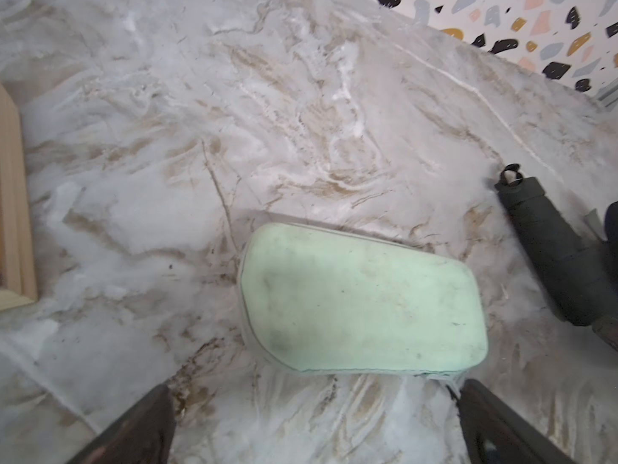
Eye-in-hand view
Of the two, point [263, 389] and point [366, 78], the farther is point [366, 78].
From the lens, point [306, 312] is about 16.1 cm away.
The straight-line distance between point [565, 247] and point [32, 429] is 42.5 cm.
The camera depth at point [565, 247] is 28.3 cm.
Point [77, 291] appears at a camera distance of 16.4 cm.
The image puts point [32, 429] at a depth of 13.8 cm.
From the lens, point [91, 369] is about 15.3 cm away.
